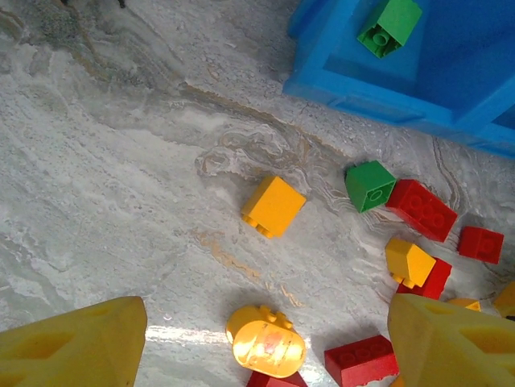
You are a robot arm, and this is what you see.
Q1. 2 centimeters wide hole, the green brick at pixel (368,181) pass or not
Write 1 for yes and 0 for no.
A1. 0

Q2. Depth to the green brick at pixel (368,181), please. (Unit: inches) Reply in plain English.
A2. Looking through the camera, the green brick at pixel (368,181) is about 10.8 inches away.

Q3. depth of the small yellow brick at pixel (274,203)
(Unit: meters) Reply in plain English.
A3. The distance from the camera to the small yellow brick at pixel (274,203) is 0.246 meters.

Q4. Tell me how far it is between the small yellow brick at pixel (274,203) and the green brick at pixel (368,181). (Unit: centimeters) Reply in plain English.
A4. The small yellow brick at pixel (274,203) and the green brick at pixel (368,181) are 9.0 centimeters apart.

